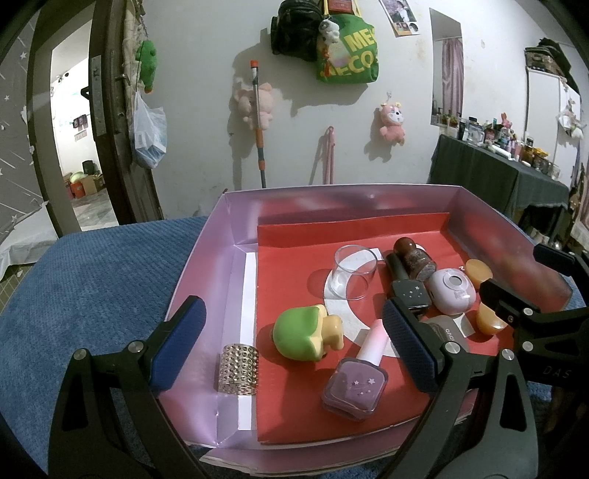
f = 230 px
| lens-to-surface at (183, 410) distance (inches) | 3.2 |
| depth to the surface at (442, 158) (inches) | 46.5 |
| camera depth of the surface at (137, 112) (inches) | 23.3 |
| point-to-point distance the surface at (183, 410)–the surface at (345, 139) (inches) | 51.9 |
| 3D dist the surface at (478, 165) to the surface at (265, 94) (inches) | 46.7 |
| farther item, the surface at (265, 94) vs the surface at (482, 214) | surface at (265, 94) |
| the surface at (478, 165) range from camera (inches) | 34.9 |
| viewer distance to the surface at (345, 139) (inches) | 46.6 |
